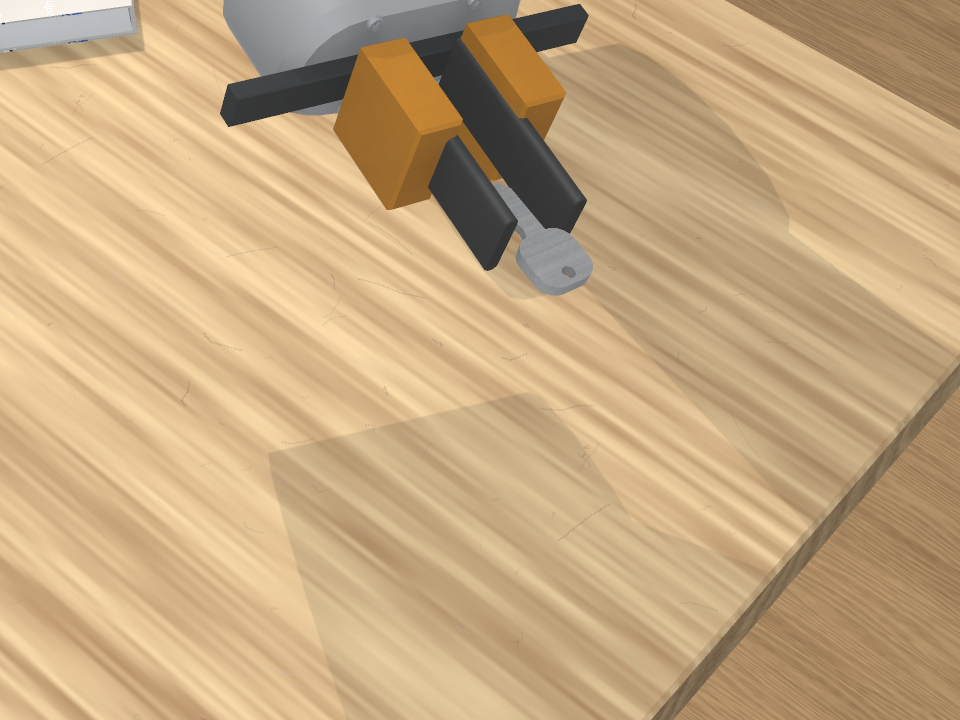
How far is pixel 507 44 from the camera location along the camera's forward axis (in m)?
0.503

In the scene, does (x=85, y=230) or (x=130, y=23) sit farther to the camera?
(x=130, y=23)

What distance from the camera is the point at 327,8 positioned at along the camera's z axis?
0.484 metres

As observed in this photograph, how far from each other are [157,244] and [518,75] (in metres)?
0.243

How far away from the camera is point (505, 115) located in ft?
1.636

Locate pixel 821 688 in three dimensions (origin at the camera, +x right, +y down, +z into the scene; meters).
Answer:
(0.290, 0.279, 1.514)

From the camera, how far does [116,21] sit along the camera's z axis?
75.8 cm

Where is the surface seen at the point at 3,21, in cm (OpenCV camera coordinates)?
(-19.9, -14.2, 74.4)

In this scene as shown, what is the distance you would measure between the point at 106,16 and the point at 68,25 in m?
0.016

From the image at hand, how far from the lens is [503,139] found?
0.503 meters

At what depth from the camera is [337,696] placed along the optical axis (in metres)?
0.581

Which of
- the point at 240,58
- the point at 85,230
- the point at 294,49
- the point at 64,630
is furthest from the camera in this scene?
the point at 240,58

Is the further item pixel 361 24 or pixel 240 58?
pixel 240 58

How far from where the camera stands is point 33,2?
751 millimetres

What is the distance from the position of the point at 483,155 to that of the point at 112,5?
0.972ft

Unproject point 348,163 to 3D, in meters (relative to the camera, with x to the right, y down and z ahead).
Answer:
(-0.053, -0.079, 0.720)

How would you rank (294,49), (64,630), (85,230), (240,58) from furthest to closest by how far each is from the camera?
(240,58) → (85,230) → (64,630) → (294,49)

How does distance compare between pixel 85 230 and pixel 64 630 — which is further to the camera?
pixel 85 230

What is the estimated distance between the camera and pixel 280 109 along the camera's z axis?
0.490 meters

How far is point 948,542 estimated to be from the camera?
1.599 meters

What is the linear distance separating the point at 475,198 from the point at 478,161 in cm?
4.1

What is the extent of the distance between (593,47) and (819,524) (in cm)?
24.6

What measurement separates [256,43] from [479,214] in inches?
3.21
